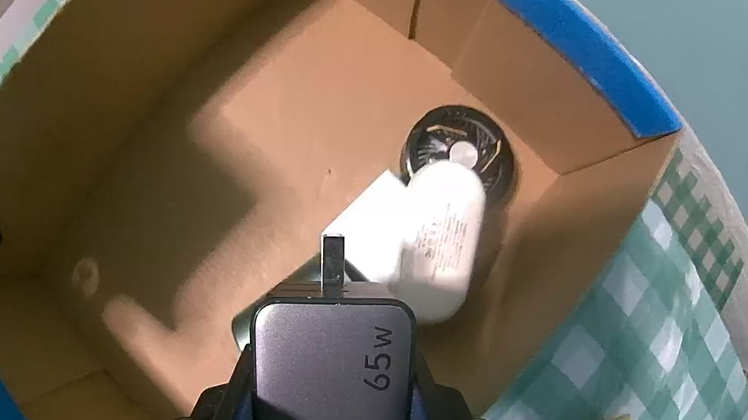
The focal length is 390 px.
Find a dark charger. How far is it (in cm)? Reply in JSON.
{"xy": [334, 343], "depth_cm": 9.1}
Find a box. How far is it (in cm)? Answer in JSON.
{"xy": [159, 163], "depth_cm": 22.4}
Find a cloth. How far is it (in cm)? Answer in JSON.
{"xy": [647, 349], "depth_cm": 20.1}
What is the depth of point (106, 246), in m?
0.227
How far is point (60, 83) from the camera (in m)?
0.145
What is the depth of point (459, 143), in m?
0.182
